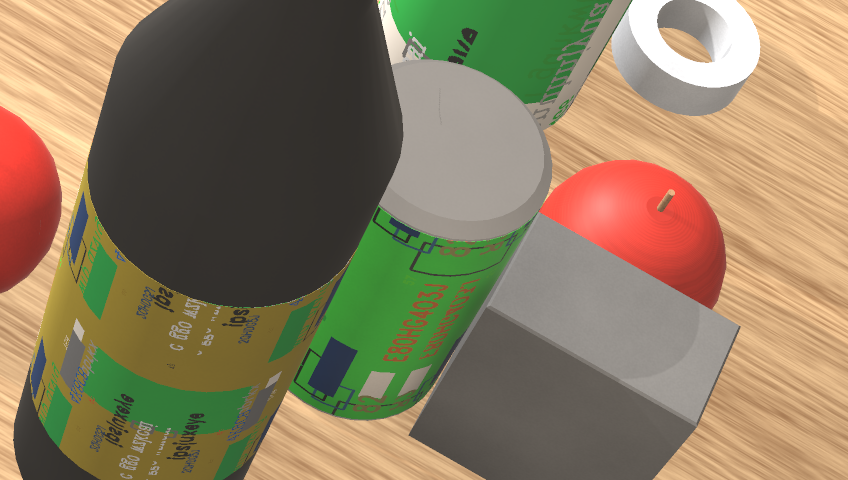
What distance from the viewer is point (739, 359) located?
2.519 ft

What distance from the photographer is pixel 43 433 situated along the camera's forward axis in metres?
0.629

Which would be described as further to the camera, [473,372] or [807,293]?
[807,293]

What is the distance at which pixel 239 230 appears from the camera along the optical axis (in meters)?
0.509

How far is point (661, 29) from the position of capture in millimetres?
847

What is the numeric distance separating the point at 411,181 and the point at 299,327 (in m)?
0.070

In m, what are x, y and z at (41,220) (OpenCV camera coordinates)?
(-0.121, -0.006, 0.659)

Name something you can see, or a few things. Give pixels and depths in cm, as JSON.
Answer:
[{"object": "box", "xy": [575, 368], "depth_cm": 64.3}]

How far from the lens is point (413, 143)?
620 millimetres

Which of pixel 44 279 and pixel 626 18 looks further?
pixel 626 18

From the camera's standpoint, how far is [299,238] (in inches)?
20.27

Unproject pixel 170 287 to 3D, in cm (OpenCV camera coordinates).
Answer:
(-6.5, 1.2, 53.4)

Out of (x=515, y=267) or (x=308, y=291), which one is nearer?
(x=308, y=291)

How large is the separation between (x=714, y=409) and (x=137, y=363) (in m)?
0.261

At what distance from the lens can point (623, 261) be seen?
66.4 cm

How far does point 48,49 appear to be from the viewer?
753 millimetres

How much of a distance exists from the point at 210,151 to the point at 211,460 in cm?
14.5

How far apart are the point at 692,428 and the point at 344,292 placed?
0.115m
